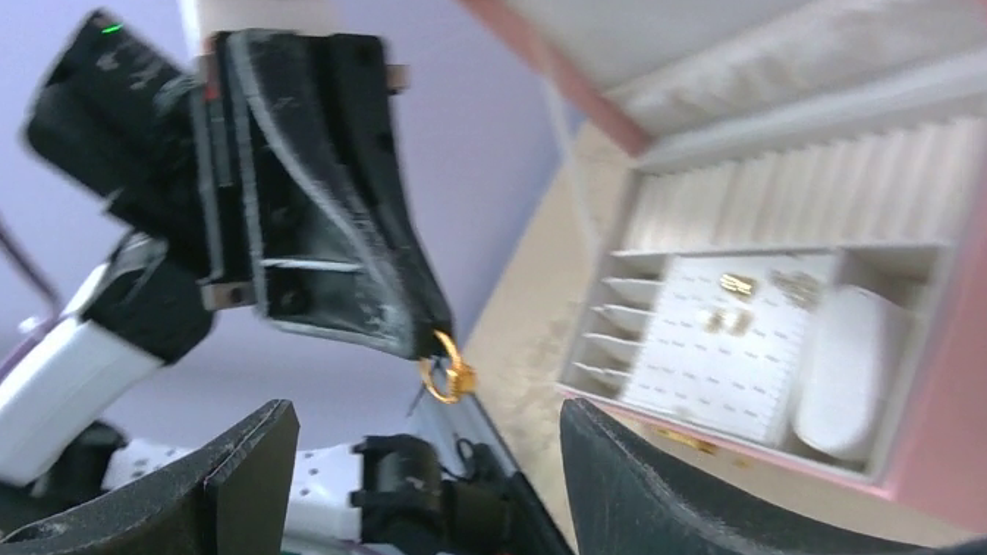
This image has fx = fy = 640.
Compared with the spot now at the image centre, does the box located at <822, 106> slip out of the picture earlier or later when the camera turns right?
later
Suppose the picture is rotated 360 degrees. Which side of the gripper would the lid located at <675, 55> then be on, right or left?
right
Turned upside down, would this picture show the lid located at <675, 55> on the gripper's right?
no
